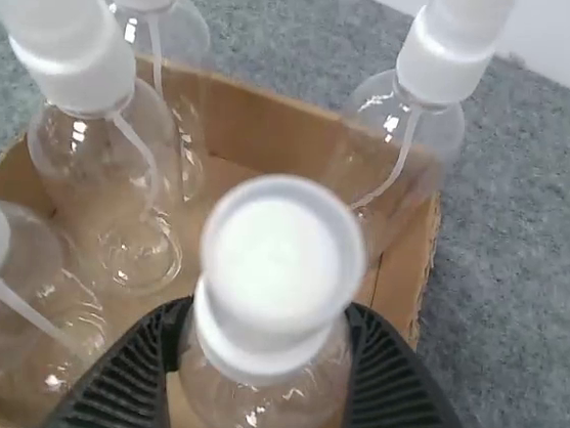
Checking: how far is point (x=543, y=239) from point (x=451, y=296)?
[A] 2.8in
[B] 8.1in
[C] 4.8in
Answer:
A
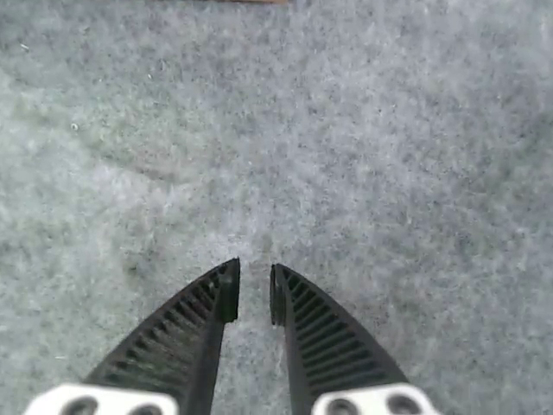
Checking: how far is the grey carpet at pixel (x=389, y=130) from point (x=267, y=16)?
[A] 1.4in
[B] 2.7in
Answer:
B
